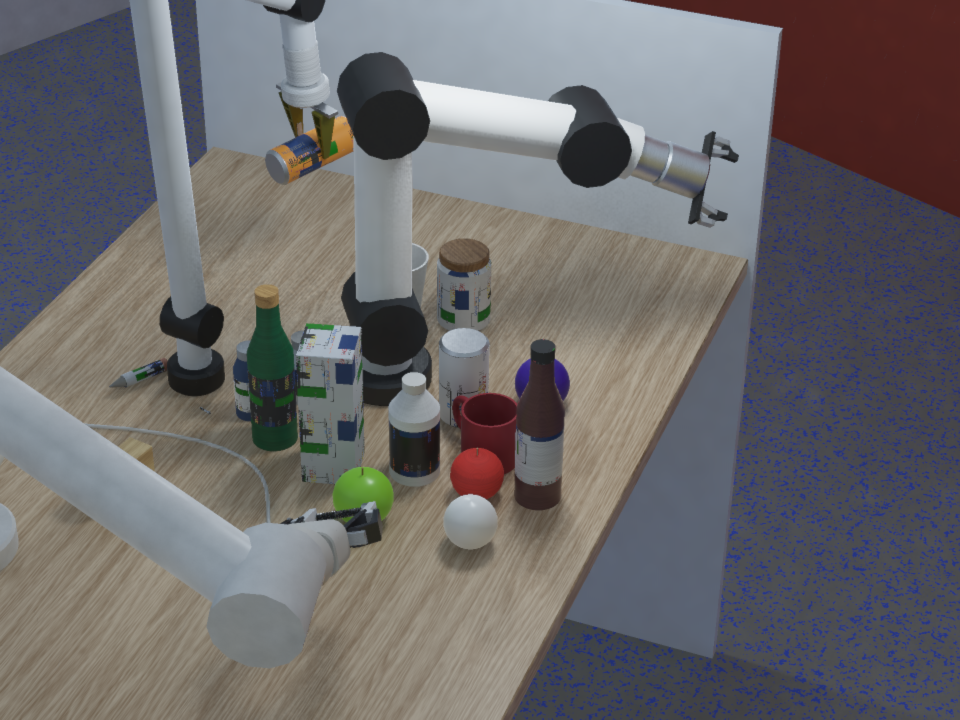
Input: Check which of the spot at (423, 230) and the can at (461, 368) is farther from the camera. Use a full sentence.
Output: Of the spot at (423, 230) and the can at (461, 368), the one with the larger depth is the spot at (423, 230).
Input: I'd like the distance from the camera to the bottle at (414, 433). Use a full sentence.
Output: Seen from the camera, the bottle at (414, 433) lies at a depth of 251 cm.
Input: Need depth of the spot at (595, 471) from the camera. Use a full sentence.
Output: The depth of the spot at (595, 471) is 259 cm.
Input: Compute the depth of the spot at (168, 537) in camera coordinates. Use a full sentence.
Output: The estimated depth of the spot at (168, 537) from the camera is 208 cm.
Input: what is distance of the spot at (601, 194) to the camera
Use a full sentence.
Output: In this image, the depth of the spot at (601, 194) is roughly 306 cm.
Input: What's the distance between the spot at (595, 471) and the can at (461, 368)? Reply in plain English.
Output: Straight-line distance, the spot at (595, 471) to the can at (461, 368): 22 cm.
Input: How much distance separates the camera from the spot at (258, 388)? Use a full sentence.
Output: The distance between the lens and the spot at (258, 388) is 257 cm.
